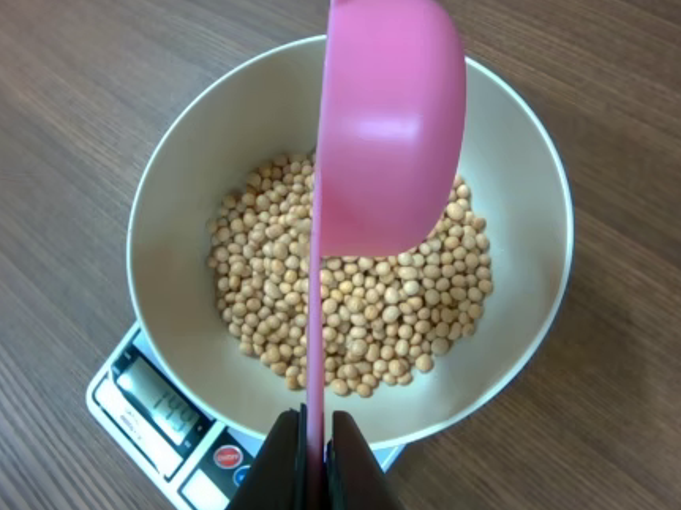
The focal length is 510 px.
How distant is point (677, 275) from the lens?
10.43 inches

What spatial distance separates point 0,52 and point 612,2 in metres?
0.445

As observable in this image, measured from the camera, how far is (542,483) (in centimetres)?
24.5

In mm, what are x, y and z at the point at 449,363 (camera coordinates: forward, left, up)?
(220, -46, -46)

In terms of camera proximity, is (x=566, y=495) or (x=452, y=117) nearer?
(x=452, y=117)

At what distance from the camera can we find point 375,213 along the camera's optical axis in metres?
0.119

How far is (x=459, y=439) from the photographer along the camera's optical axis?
0.840 ft

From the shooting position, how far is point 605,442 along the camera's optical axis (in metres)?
0.246

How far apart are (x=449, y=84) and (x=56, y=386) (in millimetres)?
291

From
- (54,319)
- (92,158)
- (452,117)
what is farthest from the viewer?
(92,158)

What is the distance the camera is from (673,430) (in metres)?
0.244

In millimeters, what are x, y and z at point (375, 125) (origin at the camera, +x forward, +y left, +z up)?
(110, -7, 28)

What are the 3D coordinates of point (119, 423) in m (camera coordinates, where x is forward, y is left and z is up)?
(0.268, 0.118, -0.090)

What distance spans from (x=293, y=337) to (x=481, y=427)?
0.105 m

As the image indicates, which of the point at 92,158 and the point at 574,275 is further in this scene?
the point at 92,158

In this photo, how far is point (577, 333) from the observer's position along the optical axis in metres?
0.263

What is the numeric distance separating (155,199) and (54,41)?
266mm

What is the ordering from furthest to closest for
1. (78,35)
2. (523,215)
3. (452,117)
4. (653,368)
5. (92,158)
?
(78,35)
(92,158)
(653,368)
(523,215)
(452,117)

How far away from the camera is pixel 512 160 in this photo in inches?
8.12

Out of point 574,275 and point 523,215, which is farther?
point 574,275

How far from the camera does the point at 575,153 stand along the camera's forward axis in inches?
11.54

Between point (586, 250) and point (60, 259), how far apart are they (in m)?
0.315

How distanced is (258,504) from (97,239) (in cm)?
30.5
